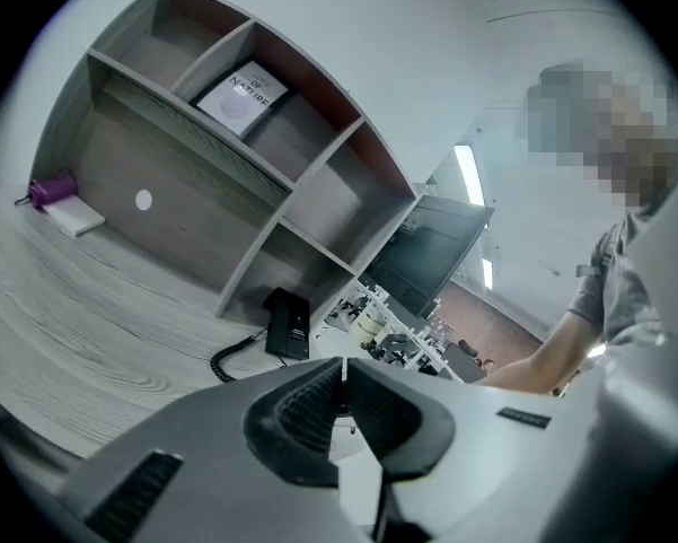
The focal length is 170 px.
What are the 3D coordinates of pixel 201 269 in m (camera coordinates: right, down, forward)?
(-0.372, -0.008, 0.391)

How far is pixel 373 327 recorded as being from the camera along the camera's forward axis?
2955 mm

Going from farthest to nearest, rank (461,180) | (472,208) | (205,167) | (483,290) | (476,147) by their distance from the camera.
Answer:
(483,290) > (461,180) > (476,147) > (472,208) > (205,167)

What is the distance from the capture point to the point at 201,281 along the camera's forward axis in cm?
39.7

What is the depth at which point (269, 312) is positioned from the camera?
1.682ft

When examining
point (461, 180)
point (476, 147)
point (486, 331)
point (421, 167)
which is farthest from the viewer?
point (486, 331)

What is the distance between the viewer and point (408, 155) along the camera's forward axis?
0.502 meters

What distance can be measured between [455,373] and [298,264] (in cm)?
214.7

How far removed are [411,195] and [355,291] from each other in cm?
340.7

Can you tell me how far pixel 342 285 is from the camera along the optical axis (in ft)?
1.590

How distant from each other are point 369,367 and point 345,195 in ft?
1.583

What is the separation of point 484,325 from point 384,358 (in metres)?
3.163

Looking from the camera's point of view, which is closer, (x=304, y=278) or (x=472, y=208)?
(x=304, y=278)

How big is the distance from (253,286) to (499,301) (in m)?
5.604

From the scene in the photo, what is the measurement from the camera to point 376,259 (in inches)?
43.72

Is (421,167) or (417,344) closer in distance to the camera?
(421,167)

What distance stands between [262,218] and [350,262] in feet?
0.910

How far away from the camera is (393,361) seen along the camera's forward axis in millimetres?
2893

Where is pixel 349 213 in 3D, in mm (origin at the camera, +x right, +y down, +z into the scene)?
(31, -179, 513)

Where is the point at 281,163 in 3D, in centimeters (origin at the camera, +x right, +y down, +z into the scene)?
(-14.3, -27.1, 37.5)

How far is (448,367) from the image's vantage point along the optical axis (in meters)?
1.624

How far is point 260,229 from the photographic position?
41.9 cm

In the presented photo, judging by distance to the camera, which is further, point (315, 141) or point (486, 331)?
point (486, 331)
